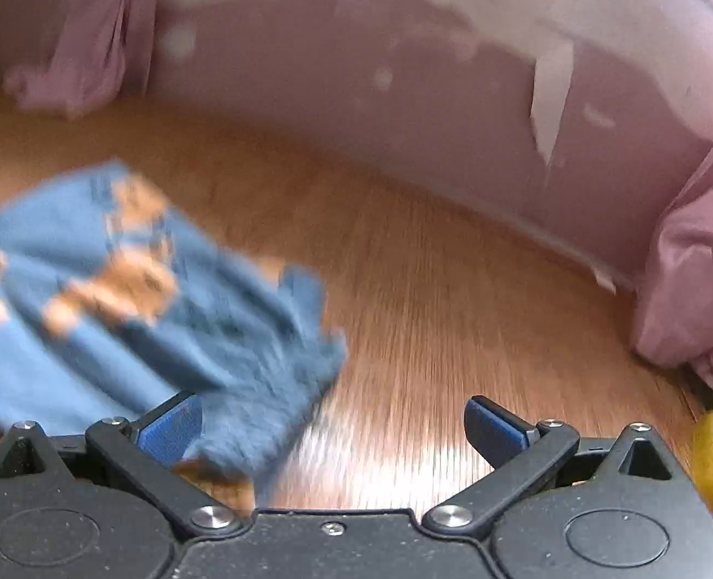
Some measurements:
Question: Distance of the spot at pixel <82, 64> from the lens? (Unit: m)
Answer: approx. 0.476 m

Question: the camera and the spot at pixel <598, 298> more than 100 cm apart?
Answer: no

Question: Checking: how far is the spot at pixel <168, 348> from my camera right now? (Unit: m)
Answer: approx. 0.164 m

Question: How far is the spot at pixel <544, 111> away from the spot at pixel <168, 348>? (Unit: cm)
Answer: approx. 61.2 cm

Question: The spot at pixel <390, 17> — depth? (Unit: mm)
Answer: approx. 510 mm

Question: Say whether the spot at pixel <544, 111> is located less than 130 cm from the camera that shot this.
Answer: yes

